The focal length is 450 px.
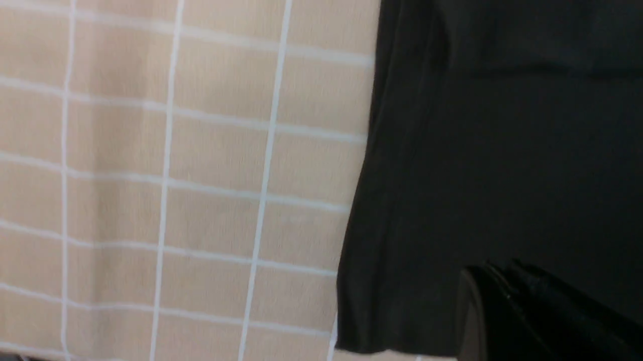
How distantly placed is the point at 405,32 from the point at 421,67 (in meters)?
0.02

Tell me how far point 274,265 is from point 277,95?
0.09 m

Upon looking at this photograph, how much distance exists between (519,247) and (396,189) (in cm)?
6.9

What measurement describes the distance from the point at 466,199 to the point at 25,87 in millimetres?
210

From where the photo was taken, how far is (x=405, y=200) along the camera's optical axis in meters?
0.22

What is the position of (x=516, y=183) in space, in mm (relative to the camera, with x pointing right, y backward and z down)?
(91, -215, -1)

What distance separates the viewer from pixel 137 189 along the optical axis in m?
0.22

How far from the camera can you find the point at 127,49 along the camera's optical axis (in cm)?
20.0

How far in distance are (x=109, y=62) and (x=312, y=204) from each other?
112 millimetres

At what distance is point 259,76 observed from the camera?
0.667 ft

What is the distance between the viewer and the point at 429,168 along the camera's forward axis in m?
0.21

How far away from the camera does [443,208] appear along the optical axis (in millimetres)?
220

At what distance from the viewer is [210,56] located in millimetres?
201

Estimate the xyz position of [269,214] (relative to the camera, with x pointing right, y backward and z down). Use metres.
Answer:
(-0.026, -0.224, 0.014)

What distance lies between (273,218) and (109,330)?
113 mm

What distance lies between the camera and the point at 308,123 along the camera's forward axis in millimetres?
210

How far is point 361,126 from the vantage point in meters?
0.21

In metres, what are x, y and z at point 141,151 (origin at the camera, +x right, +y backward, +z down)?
(-0.085, -0.214, -0.017)
